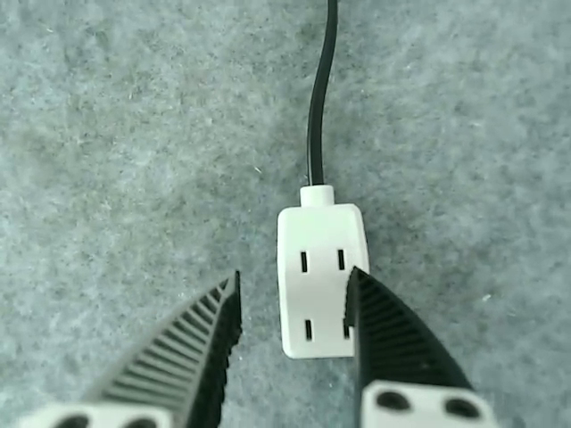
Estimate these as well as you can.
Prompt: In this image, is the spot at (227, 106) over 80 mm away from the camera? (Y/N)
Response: Y

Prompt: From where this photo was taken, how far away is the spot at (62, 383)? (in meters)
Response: 0.150 m

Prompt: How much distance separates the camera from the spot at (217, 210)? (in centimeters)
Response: 14.2 cm

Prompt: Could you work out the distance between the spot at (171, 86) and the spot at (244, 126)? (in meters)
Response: 0.029 m

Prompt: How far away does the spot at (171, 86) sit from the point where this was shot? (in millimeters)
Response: 141 mm

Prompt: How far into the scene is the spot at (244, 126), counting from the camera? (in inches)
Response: 5.5 in

